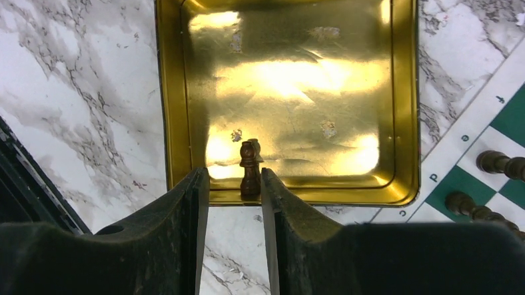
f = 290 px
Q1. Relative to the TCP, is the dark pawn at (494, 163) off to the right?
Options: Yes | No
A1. Yes

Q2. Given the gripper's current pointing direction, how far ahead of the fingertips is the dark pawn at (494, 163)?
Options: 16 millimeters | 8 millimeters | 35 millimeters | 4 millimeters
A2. 35 millimeters

